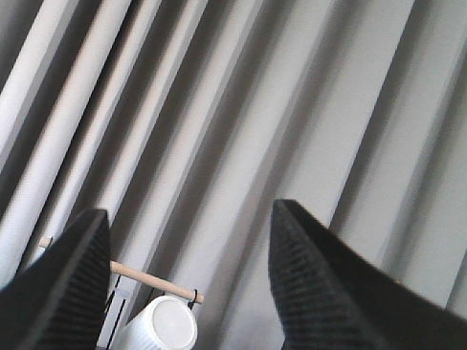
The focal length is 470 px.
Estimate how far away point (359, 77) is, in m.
0.89
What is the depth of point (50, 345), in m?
0.07
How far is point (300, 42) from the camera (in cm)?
85.2
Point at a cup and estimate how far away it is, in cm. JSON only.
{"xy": [156, 339], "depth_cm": 58.4}
